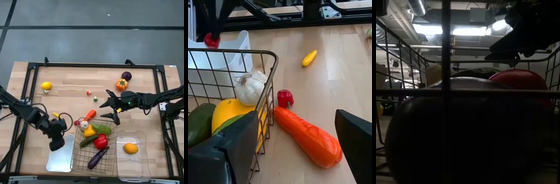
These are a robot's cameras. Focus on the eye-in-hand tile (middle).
**Question:** What size is the carrot at x=306, y=135 along its longest edge?
(A) 27 millimeters (B) 122 millimeters (C) 74 millimeters (D) 44 millimeters
**Answer:** (B)

**Question:** Not the length, the width: how wide is the carrot at x=306, y=135?
(A) 70 millimeters (B) 39 millimeters
**Answer:** (B)

**Question:** What's the distance from my viewpoint to the carrot at x=306, y=135?
(A) 135 millimeters (B) 232 millimeters (C) 397 millimeters
**Answer:** (B)

